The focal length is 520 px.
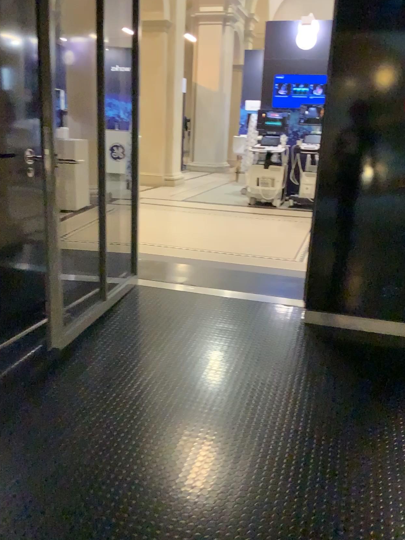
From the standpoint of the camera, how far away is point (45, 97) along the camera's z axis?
2.49 meters

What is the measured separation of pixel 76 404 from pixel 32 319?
2.10ft

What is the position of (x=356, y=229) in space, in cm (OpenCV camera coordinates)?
(98, -26, 330)

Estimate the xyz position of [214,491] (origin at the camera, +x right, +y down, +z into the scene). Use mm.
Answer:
(49, 857, 2013)

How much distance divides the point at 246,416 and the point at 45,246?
1341 millimetres

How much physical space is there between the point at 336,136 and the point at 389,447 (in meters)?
1.84

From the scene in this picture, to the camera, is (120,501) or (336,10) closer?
(120,501)

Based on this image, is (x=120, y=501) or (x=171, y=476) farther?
(x=171, y=476)

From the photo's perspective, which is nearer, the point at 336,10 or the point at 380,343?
the point at 336,10

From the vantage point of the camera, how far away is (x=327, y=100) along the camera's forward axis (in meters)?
3.19

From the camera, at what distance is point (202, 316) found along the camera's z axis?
3.59 meters

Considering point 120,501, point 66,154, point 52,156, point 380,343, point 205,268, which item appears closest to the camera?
point 120,501

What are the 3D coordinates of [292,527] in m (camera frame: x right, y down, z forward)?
(0.32, 0.91, 1.85)

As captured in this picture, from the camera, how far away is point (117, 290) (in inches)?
148

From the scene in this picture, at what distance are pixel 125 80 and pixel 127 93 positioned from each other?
84 millimetres

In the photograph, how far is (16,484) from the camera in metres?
2.01

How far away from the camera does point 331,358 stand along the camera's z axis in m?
3.05

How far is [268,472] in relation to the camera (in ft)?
6.95

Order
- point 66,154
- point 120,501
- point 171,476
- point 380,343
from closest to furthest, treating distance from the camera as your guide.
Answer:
1. point 120,501
2. point 171,476
3. point 66,154
4. point 380,343

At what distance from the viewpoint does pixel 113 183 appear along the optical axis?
3735 mm

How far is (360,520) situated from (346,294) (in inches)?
68.4

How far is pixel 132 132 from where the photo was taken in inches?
150

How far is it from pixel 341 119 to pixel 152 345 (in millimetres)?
1804
